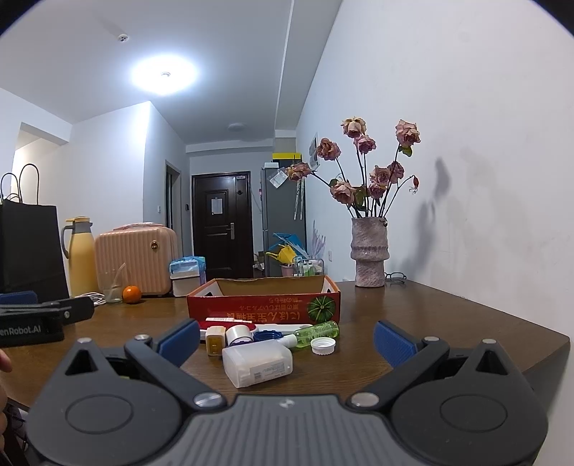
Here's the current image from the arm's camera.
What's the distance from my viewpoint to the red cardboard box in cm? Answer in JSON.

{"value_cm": 54.8}

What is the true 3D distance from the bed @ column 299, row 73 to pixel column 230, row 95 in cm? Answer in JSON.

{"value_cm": null}

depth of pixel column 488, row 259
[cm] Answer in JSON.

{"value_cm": 55.3}

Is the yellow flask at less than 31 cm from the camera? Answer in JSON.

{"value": false}

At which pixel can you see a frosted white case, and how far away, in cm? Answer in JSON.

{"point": [257, 362], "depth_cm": 32.8}

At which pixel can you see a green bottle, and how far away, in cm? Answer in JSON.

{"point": [318, 332], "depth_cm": 45.7}

